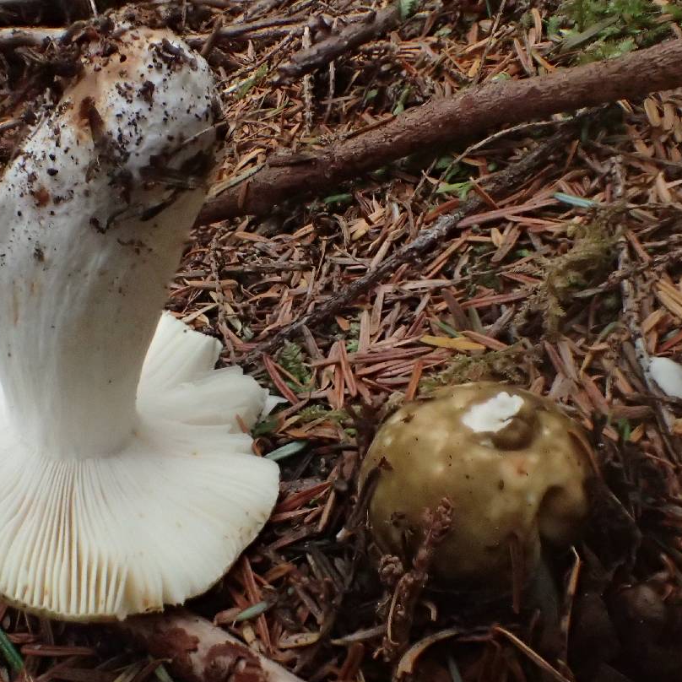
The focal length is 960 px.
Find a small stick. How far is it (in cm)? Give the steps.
Location: (421, 240)
Edges: (245, 361), (579, 125)
Size in the image = √((579 - 245)² + (361 - 125)²) = 409 px
Physical size ≈ 10.2 cm
Depth = focal length · physical size / size in the image = 960 · 10.2 / 409 = 23.9 cm
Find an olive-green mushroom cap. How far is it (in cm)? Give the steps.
Location: (480, 479)
Edges: (363, 485), (593, 471)
Size in the image = √((593 - 363)² + (485 - 471)²) = 230 px
Physical size ≈ 3.8 cm
Depth = focal length · physical size / size in the image = 960 · 3.8 / 230 = 15.9 cm
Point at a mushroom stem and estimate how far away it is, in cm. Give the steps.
Location: (90, 252)
Edges: (41, 452), (142, 42)
Size in the image = √((142 - 41)² + (452 - 42)²) = 422 px
Physical size ≈ 7.4 cm
Depth = focal length · physical size / size in the image = 960 · 7.4 / 422 = 16.8 cm
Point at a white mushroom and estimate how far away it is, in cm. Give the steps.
Location: (82, 365)
Edges: (54, 613), (122, 29)
Size in the image = √((122 - 54)² + (613 - 29)²) = 588 px
Physical size ≈ 11.3 cm
Depth = focal length · physical size / size in the image = 960 · 11.3 / 588 = 18.4 cm
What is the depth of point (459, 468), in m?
0.15
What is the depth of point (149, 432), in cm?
20.7
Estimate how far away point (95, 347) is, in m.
0.18
